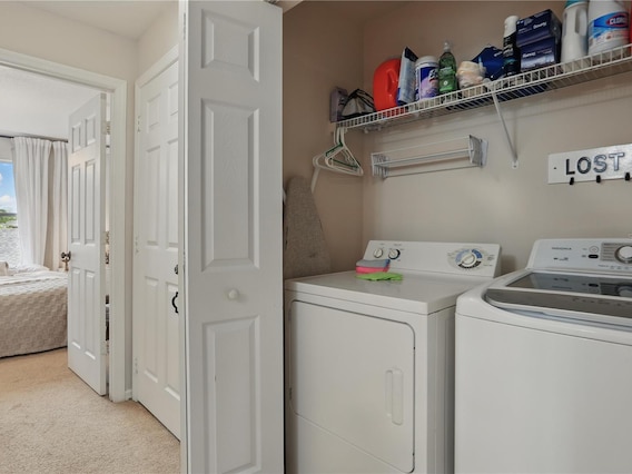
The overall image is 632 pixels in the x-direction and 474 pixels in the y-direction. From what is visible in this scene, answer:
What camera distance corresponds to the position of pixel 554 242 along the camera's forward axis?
1467 mm

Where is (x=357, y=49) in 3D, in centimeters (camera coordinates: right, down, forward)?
(25, -114, 227)

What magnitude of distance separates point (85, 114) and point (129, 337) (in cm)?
163

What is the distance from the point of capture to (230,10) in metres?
1.34

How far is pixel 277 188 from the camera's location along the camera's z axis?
147cm

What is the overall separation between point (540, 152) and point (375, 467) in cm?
142

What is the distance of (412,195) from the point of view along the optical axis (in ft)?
6.68

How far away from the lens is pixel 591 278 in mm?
1246

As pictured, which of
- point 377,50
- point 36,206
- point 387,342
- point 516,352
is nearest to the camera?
point 516,352

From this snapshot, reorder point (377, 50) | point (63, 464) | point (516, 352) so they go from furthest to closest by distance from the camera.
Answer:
point (377, 50) → point (63, 464) → point (516, 352)

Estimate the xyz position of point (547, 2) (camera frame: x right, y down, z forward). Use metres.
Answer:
(0.98, -0.99, 1.59)

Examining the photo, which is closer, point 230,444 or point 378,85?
point 230,444

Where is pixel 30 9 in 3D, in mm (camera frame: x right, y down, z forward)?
(-1616, -1288, 2090)

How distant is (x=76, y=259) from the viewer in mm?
2822

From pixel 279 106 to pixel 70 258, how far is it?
7.81 ft

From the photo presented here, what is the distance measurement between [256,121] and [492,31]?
48.0 inches

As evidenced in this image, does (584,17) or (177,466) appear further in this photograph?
(177,466)

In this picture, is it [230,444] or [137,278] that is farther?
[137,278]

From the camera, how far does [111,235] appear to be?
94.1 inches

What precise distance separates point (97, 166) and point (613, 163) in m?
2.79

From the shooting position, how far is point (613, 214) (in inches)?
56.7

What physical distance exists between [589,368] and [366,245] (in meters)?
1.48

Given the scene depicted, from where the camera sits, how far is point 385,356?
123 cm
